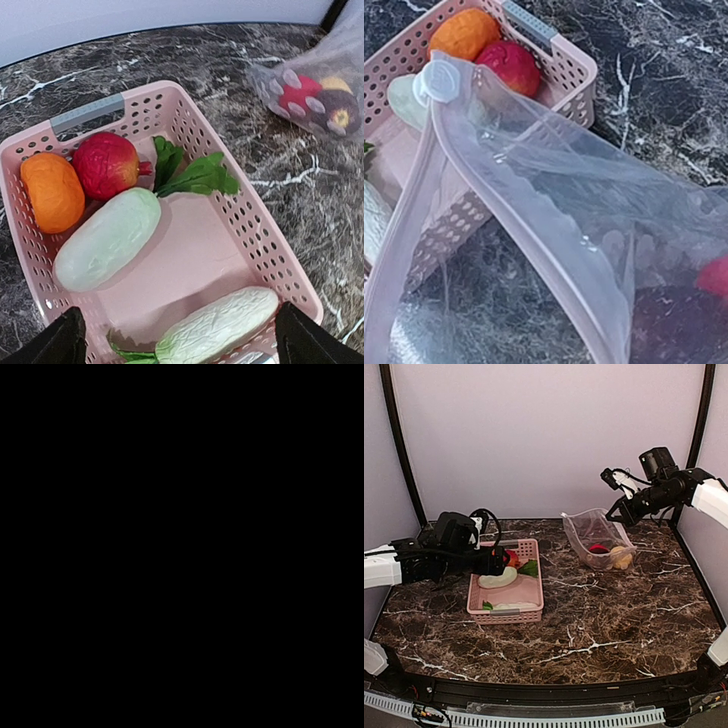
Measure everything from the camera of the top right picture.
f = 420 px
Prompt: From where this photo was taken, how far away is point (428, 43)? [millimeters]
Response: 447 mm

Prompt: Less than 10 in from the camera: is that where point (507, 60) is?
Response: No

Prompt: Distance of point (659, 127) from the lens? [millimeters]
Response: 408 mm

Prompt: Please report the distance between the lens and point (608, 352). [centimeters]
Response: 8.6 cm

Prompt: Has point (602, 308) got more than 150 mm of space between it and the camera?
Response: No

